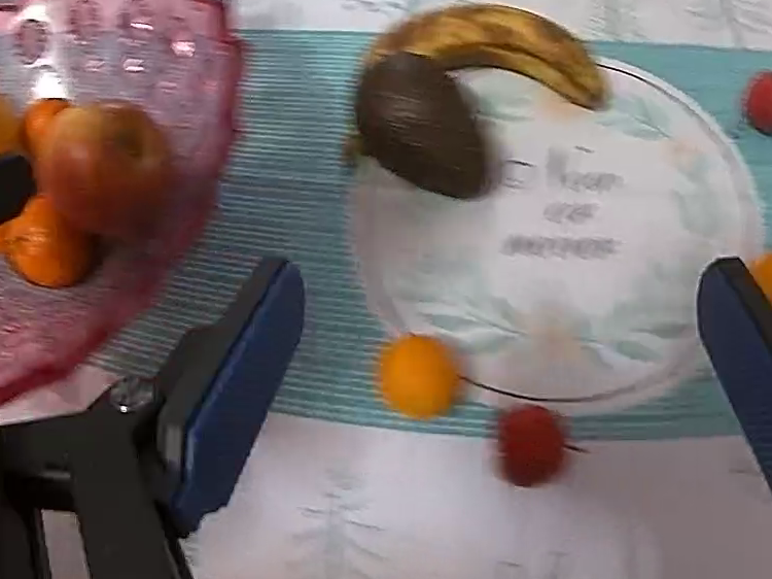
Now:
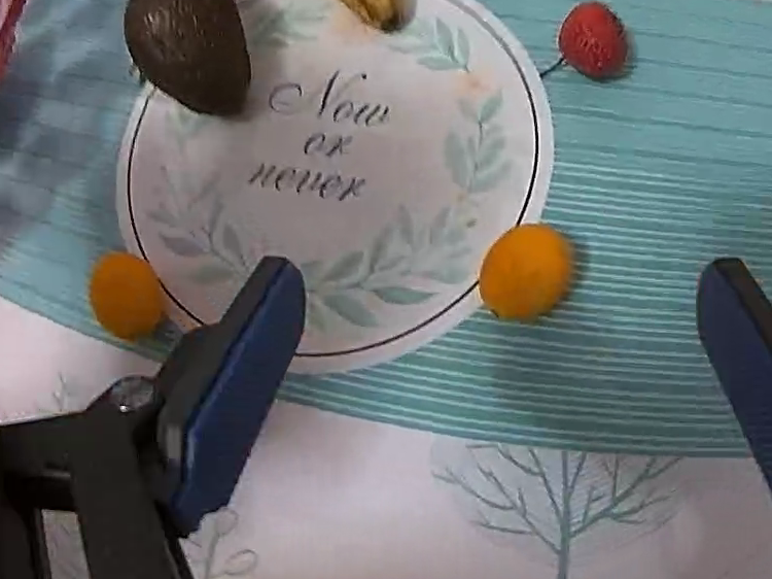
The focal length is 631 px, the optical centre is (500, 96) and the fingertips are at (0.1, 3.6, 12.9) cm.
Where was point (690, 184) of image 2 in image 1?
out of view
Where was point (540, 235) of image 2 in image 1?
[771, 266]
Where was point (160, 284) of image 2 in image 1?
[448, 363]
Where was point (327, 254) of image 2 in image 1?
[600, 307]
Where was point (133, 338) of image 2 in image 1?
[426, 418]
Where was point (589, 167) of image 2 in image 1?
out of view
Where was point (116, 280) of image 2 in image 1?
[407, 365]
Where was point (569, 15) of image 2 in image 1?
[747, 84]
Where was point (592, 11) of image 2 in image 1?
[766, 80]
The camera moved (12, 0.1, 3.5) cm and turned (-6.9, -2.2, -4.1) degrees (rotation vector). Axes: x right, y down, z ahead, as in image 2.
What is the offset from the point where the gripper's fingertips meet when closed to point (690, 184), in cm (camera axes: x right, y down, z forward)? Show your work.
In image 1: out of view, so can't triangulate
Depth by eye ≈ 26.2 cm
Right of the camera ≈ 8.2 cm
Down from the camera ≈ 3.8 cm
Offset = (right, down, depth) - fingertips = (8.2, 3.8, 26.2) - (0.1, 3.6, 12.9) = (8.1, 0.2, 13.3) cm
Is that point where the fingertips would close? no
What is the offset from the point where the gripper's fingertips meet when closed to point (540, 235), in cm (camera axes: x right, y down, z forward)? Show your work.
In image 1: (771, 266)
Lens distortion: too large to triangulate
Depth by eye ≈ 22.3 cm
Right of the camera = (x - centre x) * depth / focal length = (540 - 500) * 22.3 / 631 = 1.4 cm
Down from the camera = (y - centre y) * depth / focal length = (235 - 96) * 22.3 / 631 = 4.9 cm
Offset = (right, down, depth) - fingertips = (1.4, 4.9, 22.3) - (0.1, 3.6, 12.9) = (1.3, 1.3, 9.4) cm
Is that point where the fingertips would close? no
